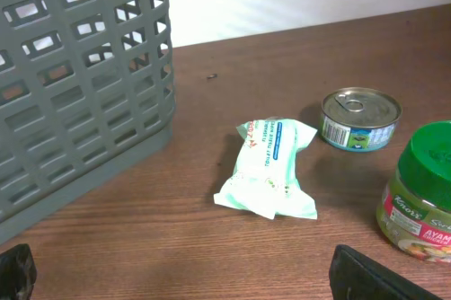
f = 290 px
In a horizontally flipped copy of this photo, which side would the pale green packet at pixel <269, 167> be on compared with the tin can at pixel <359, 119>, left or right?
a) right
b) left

a

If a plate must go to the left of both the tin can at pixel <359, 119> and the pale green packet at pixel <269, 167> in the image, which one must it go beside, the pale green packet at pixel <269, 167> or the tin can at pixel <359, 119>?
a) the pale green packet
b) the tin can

a

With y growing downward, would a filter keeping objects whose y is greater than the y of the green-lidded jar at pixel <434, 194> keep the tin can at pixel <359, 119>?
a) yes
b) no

b

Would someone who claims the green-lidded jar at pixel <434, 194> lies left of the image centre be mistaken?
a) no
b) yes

b

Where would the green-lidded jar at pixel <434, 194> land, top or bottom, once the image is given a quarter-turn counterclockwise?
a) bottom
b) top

b

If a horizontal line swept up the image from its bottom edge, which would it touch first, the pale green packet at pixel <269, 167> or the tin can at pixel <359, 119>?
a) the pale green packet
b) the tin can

a

